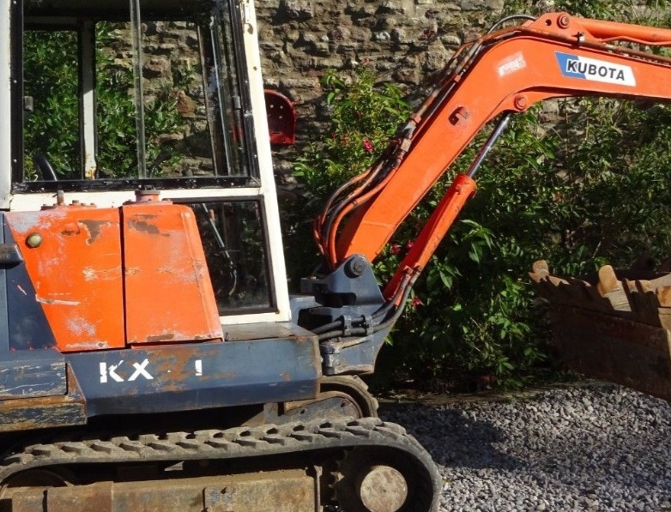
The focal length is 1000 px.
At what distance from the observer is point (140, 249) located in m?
3.82

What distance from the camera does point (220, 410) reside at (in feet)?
14.1

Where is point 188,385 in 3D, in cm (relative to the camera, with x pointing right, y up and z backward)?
(-57, -50, -385)

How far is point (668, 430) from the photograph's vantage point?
6.01 meters

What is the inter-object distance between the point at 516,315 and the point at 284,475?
3.23 meters

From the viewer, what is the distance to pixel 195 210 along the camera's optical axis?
13.4ft

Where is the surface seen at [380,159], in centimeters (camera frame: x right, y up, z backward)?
(21, 46, -476)

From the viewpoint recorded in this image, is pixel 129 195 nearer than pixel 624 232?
Yes

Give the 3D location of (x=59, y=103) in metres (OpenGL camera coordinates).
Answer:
(-1.20, 0.66, -4.32)

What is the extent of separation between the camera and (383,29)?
25.3ft

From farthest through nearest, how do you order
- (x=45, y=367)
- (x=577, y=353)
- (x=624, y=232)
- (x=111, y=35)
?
(x=624, y=232)
(x=577, y=353)
(x=111, y=35)
(x=45, y=367)

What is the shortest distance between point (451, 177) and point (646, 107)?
1583mm

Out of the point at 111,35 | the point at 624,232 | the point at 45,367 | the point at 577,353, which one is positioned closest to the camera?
the point at 45,367

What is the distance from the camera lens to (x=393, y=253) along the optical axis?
21.6 ft

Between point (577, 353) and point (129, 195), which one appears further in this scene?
point (577, 353)

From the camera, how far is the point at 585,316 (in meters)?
5.41

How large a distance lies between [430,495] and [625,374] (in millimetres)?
1458

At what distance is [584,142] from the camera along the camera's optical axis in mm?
7211

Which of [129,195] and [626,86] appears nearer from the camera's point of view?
[129,195]

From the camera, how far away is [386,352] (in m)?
6.98

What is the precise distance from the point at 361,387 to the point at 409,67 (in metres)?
3.77

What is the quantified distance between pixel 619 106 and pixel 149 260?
4519 millimetres

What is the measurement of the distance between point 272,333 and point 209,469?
0.67m
